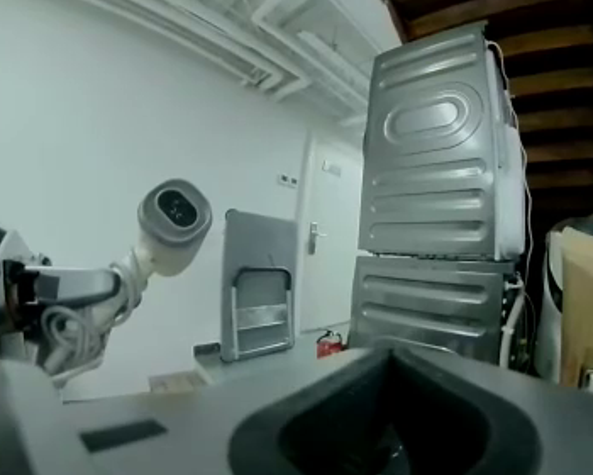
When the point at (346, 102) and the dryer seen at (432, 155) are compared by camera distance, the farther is the point at (346, 102).
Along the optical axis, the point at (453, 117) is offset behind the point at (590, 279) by 37.7cm.
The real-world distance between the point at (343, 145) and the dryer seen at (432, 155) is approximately 239.3cm.
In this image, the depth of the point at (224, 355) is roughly 190.2cm.
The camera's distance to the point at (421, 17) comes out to 116.9cm.
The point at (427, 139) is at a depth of 69.5cm.
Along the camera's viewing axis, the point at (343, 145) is 291.4cm out.
